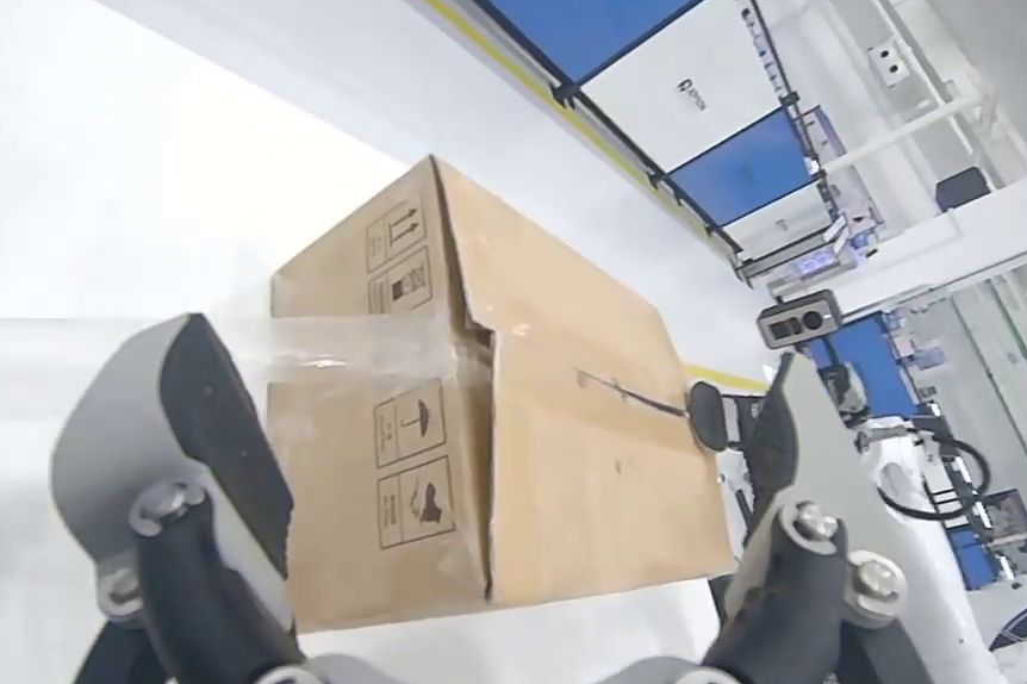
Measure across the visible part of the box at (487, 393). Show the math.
Physical span ≈ 23.0 cm
Edge pixels: (460, 174), (514, 604)
Apparent span = √((514 - 460)² + (604 - 174)²) = 433 px
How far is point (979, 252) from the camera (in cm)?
662.0
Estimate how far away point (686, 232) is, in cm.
490.5
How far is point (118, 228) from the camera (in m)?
0.330
